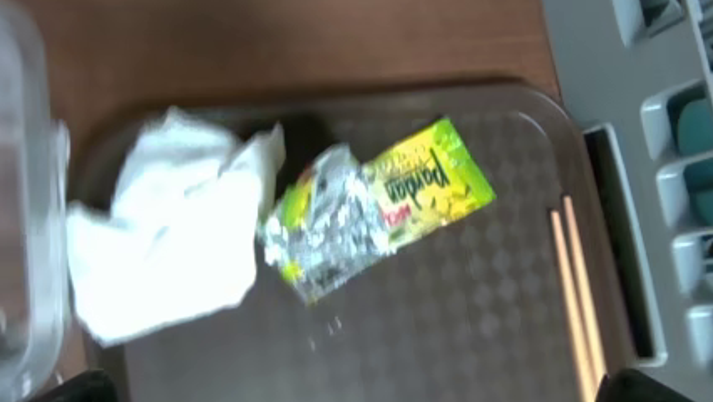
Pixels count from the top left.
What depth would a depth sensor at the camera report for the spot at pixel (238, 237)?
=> It's roughly 27.1 cm from the lens.
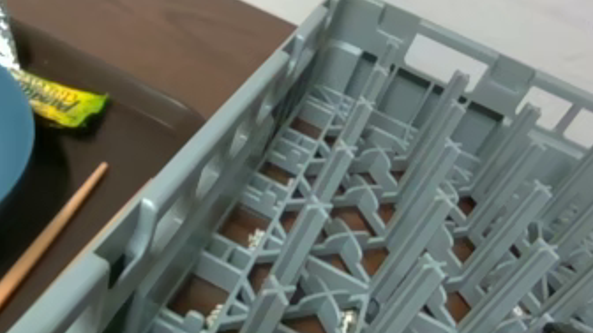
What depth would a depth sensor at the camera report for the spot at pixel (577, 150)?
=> It's roughly 46.2 cm from the lens.
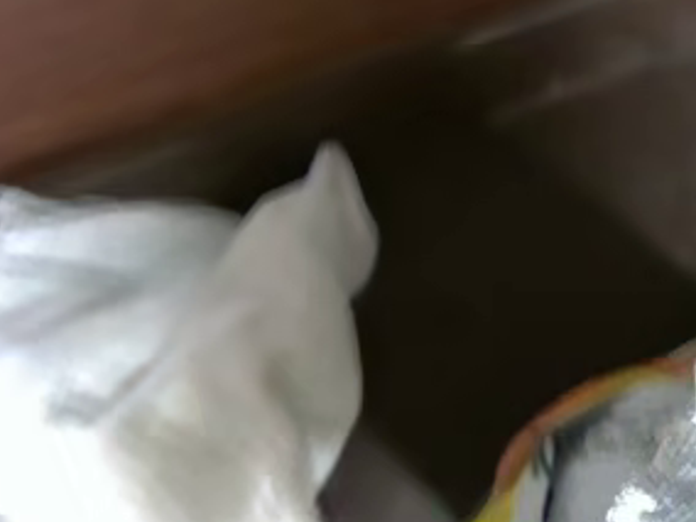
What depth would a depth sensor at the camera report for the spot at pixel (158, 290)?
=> It's roughly 13.7 cm from the lens.
